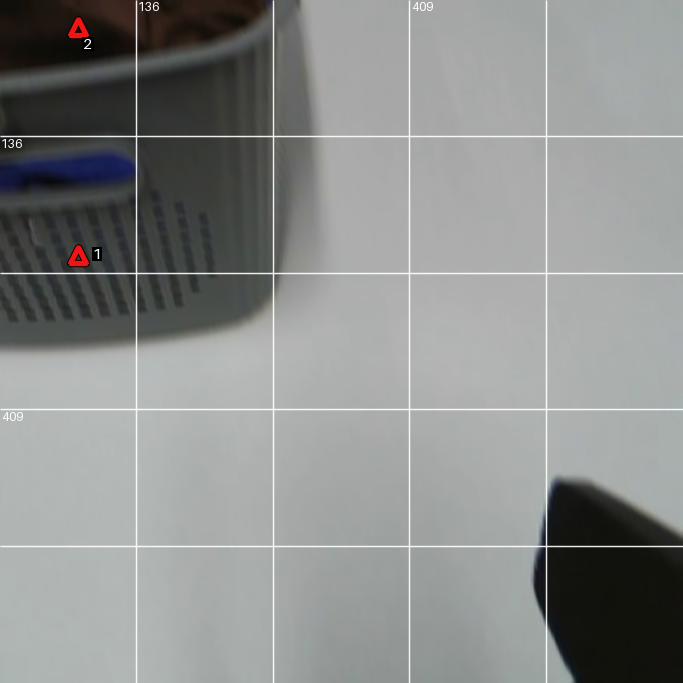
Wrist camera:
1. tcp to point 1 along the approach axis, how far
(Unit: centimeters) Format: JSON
{"result_cm": 27.3}
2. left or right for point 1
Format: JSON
{"result": "left"}
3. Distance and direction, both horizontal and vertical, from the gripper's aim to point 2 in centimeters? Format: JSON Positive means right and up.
{"right_cm": -8.4, "up_cm": 8.3}
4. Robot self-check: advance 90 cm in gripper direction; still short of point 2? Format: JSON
{"result": false}
